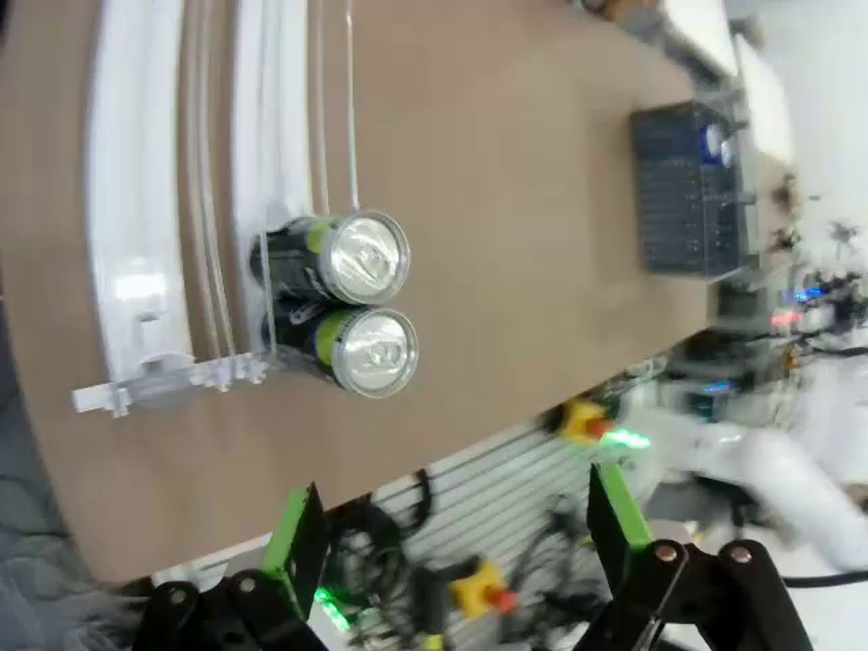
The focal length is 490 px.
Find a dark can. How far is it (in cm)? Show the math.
Position in the image: (350, 258)
Edges: (338, 217), (338, 301)
Size in pixels = 301 - 217 = 84 px
Actual size: about 4.8 cm
Distance = focal length * actual size / size in pixels = 490 * 4.8 / 84 = 28.0 cm
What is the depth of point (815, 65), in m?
2.611
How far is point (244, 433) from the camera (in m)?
0.391
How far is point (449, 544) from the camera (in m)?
0.738
